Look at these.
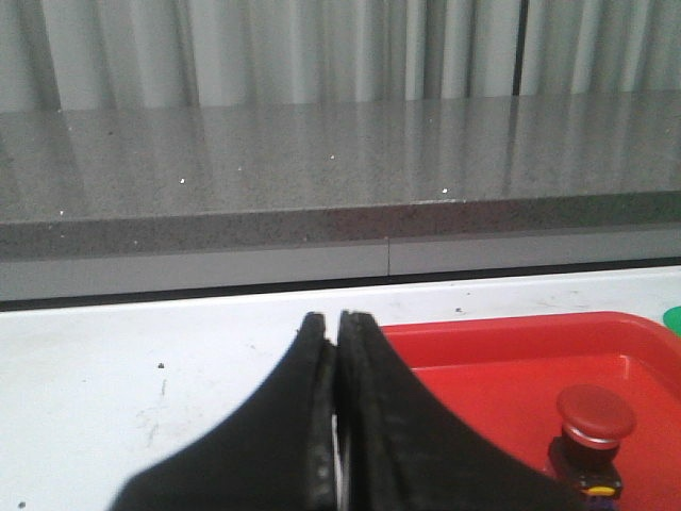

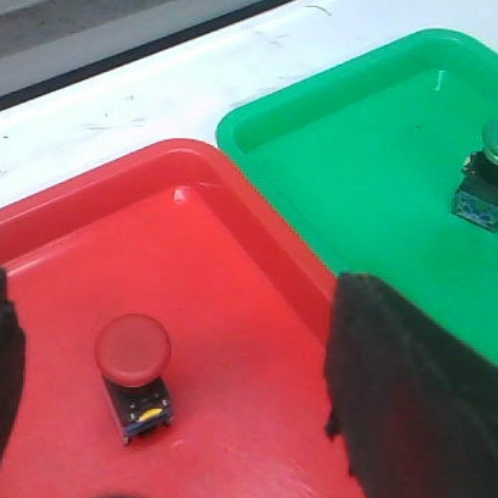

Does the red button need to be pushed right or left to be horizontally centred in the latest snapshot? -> right
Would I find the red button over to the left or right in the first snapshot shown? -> right
